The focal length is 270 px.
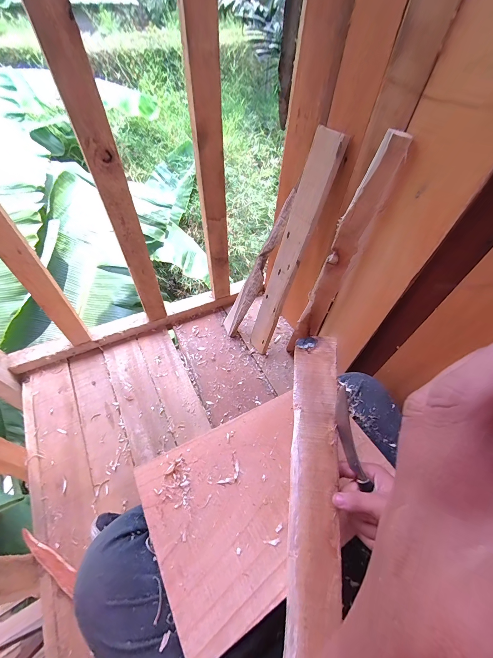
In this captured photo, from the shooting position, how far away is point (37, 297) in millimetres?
553

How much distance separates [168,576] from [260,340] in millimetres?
518

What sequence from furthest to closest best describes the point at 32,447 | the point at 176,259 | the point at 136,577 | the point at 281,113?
the point at 176,259, the point at 281,113, the point at 32,447, the point at 136,577

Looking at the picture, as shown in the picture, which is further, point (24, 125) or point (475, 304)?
point (24, 125)

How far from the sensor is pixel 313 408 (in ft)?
1.169

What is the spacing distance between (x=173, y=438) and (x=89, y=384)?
261mm

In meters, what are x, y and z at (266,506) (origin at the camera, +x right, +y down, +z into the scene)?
(0.026, 0.232, 0.347)

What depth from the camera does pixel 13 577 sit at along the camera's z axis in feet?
1.343

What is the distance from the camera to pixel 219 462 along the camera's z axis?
37.7 cm

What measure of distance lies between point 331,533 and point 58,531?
1.660ft

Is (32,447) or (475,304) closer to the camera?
(475,304)

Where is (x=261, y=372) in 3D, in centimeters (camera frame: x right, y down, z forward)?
(4.0, 11.7, 72.1)

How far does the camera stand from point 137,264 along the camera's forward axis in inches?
23.72

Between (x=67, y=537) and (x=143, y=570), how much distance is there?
11.63 inches

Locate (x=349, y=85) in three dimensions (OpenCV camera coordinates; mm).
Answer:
(146, -345, 377)

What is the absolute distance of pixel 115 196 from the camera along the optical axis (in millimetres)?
488

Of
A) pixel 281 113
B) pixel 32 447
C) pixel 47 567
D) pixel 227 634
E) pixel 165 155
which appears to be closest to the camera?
pixel 227 634

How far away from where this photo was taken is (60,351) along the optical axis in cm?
67.2

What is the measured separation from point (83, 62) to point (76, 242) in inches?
44.64

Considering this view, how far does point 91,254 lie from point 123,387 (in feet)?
3.200

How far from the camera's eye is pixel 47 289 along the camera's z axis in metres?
0.548

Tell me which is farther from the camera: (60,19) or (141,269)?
(141,269)

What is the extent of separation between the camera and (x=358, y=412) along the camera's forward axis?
1.528 feet
